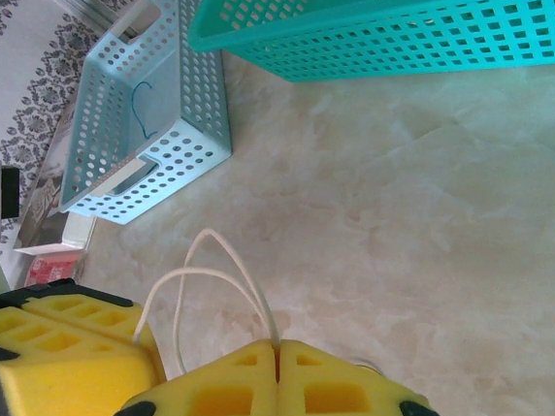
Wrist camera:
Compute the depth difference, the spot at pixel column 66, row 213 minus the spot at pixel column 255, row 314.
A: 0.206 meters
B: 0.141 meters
A: 0.206 meters

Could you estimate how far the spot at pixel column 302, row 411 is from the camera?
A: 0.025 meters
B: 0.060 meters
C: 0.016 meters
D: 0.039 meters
B: 0.060 meters

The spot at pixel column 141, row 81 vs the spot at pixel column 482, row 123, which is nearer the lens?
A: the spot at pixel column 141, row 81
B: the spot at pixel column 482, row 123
B: the spot at pixel column 482, row 123

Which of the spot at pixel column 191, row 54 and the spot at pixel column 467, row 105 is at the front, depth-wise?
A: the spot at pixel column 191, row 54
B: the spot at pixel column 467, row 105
B: the spot at pixel column 467, row 105

